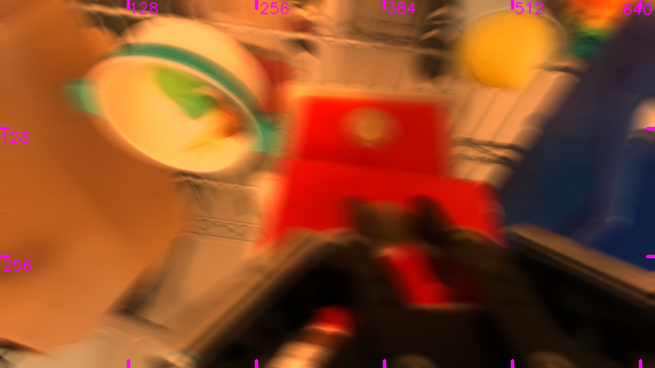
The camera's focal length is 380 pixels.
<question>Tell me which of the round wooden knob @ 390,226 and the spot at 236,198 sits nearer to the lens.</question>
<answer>the round wooden knob @ 390,226</answer>
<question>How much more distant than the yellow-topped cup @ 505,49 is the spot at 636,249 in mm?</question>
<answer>129 mm</answer>
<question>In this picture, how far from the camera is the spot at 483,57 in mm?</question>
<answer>193 mm</answer>
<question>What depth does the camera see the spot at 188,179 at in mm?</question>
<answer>471 mm</answer>
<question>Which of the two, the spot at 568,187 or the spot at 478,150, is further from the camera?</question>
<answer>the spot at 478,150</answer>
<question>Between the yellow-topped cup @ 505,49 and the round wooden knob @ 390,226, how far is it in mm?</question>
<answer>109 mm</answer>
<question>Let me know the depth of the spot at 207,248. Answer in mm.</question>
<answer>1164 mm</answer>
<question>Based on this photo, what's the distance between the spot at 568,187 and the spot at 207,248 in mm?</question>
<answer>1082 mm</answer>
